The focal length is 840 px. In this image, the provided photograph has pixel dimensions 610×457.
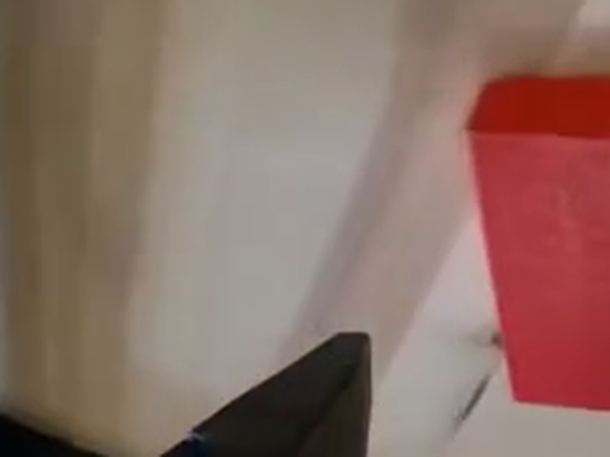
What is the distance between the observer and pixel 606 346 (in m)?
0.130

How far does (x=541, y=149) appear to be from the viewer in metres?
0.112

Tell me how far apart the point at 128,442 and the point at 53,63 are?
4.88 inches

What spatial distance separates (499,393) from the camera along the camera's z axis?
0.174 meters

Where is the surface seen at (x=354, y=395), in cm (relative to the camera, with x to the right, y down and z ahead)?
(0.6, 1.9, 9.4)

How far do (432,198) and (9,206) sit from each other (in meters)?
0.093

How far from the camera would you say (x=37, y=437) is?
0.257 m

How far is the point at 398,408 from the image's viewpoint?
0.624 ft

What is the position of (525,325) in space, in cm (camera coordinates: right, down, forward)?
(3.6, 1.6, 13.4)

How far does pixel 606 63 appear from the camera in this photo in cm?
11.5

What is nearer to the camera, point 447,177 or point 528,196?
point 528,196

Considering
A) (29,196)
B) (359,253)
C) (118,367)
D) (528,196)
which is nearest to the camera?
(528,196)

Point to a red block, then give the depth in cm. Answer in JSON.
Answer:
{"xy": [590, 242], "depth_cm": 11.8}

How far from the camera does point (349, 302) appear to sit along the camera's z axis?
172 millimetres

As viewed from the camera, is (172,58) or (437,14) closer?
(437,14)

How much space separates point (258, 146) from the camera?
0.152m

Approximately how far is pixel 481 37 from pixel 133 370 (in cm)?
13.3

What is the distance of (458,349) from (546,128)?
0.228 ft
